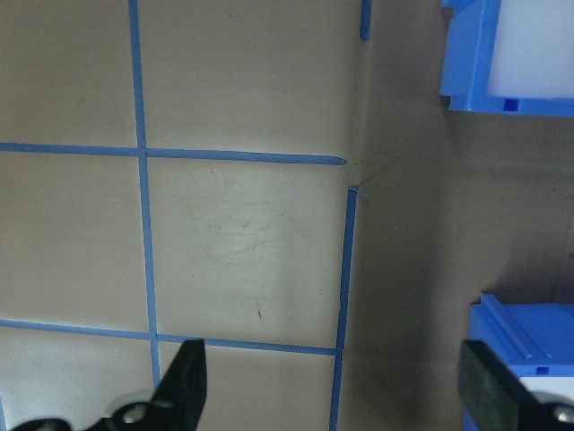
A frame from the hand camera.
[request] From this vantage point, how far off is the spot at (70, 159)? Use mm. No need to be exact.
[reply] Somewhere near 482 mm.
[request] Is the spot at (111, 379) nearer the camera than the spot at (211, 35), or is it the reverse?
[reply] The spot at (211, 35).
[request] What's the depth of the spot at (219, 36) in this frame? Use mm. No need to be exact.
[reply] 428 mm, roughly.
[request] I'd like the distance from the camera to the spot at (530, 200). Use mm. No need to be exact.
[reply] Roughly 441 mm.
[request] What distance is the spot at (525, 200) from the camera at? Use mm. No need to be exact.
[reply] Looks like 442 mm.
